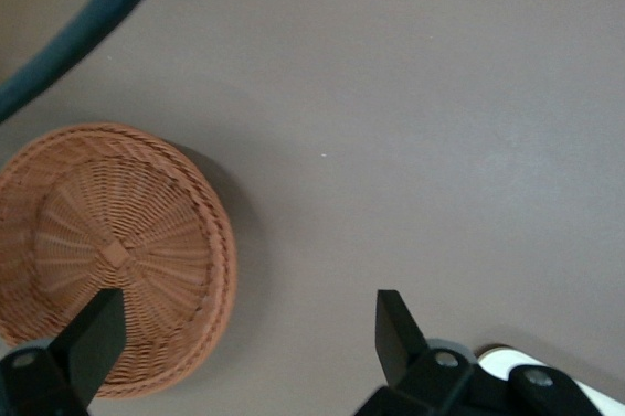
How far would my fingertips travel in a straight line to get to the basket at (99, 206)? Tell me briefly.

37.4 cm, roughly.

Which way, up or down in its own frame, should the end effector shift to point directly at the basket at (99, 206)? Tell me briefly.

Move down.

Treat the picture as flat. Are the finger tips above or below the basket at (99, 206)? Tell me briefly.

The finger tips appear below the basket at (99, 206) in the picture.

